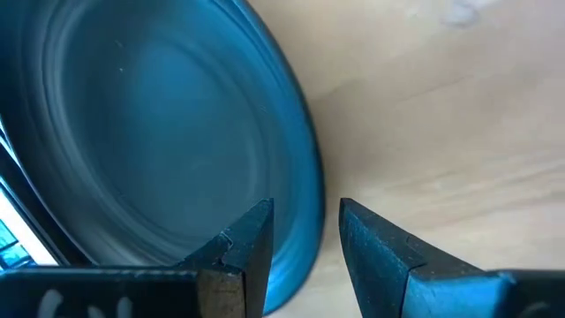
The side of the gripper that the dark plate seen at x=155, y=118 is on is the left.
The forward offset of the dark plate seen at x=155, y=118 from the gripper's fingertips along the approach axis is 5.2 centimetres.
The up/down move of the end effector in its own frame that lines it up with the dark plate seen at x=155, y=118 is 2.5 centimetres up.
